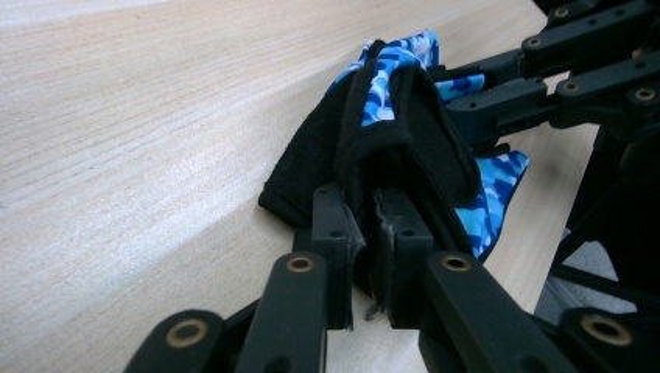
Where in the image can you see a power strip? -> no power strip in view
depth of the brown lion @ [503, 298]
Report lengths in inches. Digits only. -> not visible
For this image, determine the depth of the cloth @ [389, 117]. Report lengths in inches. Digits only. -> 3.4
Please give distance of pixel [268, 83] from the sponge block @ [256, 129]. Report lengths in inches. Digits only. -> can't see any sponge block
